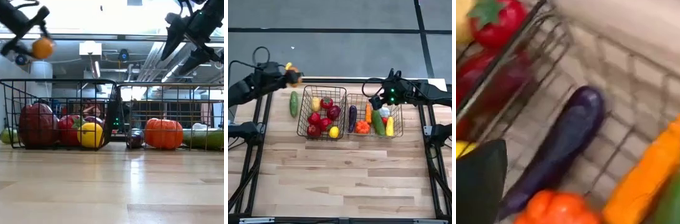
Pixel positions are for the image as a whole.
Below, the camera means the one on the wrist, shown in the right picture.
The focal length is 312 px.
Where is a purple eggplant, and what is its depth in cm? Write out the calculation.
Location: (560, 141)
Opposite edges: (520, 209), (600, 90)
Size in the image = sqrt((600 - 520)^2 + (209 - 90)^2) = 143 px
True size: about 14.2 cm
Distance = focal length * true size / size in the image = 312 * 14.2 / 143 = 31.0 cm
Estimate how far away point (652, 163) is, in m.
0.273
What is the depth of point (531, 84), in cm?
37.7
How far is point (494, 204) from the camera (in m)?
0.094
